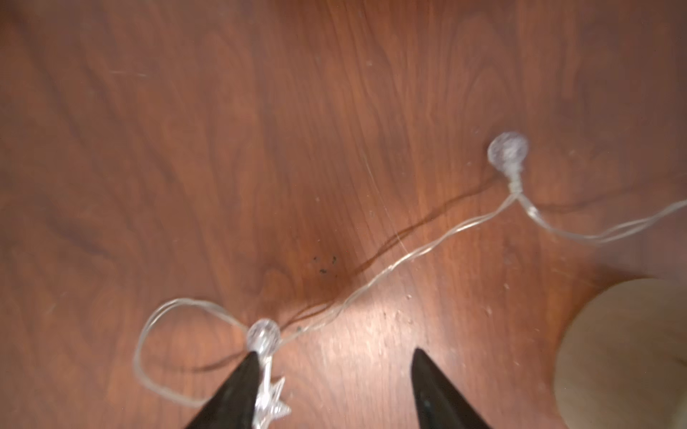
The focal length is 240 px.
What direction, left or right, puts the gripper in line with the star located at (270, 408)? Left, no doubt.
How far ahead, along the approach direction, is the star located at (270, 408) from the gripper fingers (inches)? 0.5in or so.
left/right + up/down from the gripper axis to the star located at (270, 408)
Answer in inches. It's 1.5in to the left and 2.4in down in the gripper's frame.
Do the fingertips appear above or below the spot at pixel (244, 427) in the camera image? The fingertips appear above the spot at pixel (244, 427) in the camera image.
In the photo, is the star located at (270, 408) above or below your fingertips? In the photo, the star located at (270, 408) is below the fingertips.
